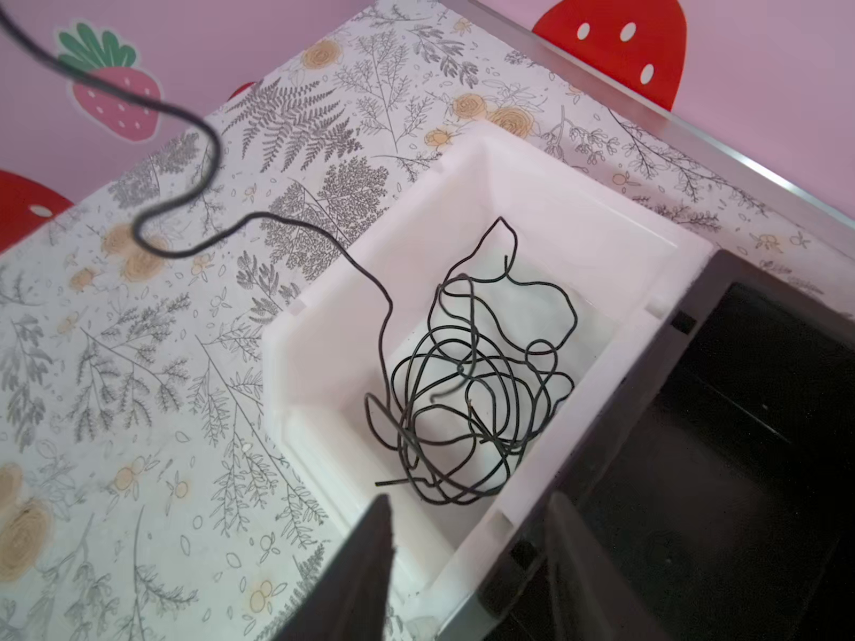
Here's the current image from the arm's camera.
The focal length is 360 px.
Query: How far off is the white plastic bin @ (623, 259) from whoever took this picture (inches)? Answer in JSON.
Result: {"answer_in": 6.4}
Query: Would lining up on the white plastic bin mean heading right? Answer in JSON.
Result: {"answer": true}
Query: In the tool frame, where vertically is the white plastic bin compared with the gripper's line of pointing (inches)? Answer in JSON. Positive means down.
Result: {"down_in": -1.4}
